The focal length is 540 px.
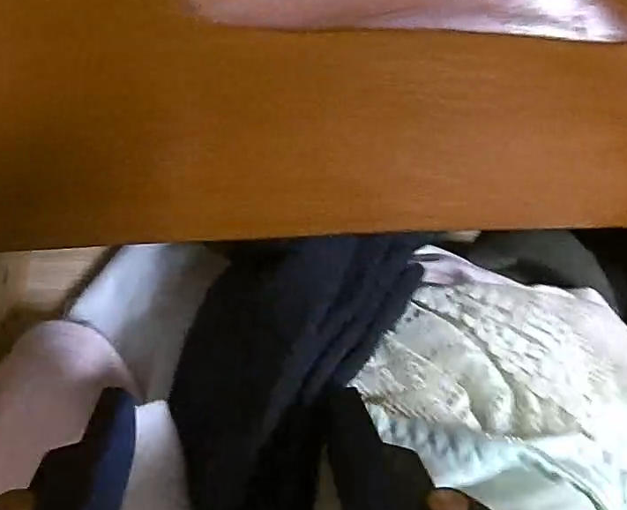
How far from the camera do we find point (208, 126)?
114 mm

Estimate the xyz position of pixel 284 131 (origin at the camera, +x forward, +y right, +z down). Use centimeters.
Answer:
(11.7, -0.6, -2.7)

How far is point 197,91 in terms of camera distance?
0.11 metres

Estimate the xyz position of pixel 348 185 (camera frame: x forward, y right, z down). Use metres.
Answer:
(0.133, 0.009, -0.017)

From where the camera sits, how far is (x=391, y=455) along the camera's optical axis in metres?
0.10

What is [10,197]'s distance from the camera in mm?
125

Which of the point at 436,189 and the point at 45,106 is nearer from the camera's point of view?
the point at 45,106

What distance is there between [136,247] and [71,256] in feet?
0.18

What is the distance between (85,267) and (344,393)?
0.616 feet

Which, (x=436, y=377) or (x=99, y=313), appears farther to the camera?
(x=99, y=313)

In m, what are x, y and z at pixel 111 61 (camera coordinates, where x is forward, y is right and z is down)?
(0.097, -0.039, -0.039)

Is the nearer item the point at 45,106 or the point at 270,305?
the point at 45,106

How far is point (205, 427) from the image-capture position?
135 millimetres

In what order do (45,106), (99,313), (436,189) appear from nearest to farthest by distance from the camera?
(45,106)
(436,189)
(99,313)

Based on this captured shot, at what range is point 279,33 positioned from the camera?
0.317ft

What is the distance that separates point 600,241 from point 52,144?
0.736 ft

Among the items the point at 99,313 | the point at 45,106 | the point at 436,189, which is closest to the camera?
the point at 45,106

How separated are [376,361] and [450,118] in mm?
66

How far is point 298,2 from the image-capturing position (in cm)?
9.2

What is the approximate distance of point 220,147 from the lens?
12.0 cm

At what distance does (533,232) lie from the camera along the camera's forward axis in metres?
0.22

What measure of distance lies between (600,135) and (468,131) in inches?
1.47

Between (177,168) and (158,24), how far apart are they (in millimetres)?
40
